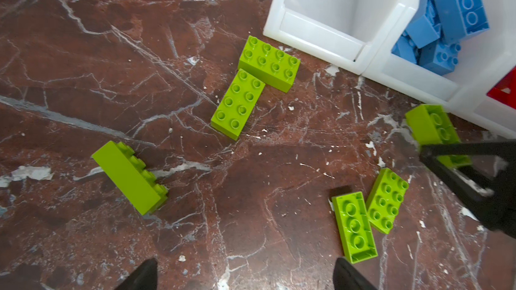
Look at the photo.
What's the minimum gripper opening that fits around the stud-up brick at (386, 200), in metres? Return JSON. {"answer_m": 0.037}
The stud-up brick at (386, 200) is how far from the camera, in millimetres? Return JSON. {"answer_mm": 235}
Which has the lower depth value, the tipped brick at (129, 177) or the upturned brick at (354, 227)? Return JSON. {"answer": "tipped brick"}
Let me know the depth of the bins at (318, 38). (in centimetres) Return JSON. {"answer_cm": 22.1}
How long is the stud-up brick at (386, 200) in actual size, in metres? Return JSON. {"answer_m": 0.063}
